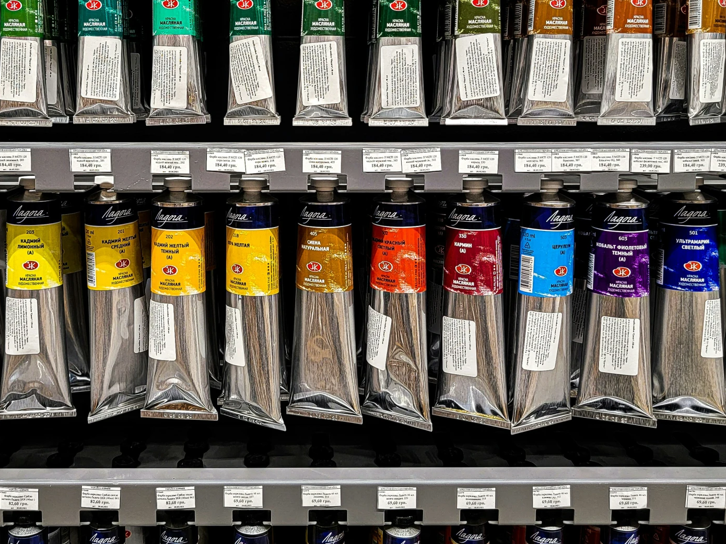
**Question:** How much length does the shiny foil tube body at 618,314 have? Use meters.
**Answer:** roughly 0.166 meters

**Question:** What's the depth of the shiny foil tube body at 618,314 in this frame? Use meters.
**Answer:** roughly 0.556 meters

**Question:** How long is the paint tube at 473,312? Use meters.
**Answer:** roughly 0.171 meters

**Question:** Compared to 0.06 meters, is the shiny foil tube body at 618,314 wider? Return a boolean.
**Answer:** false

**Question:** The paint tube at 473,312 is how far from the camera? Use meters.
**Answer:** roughly 0.558 meters

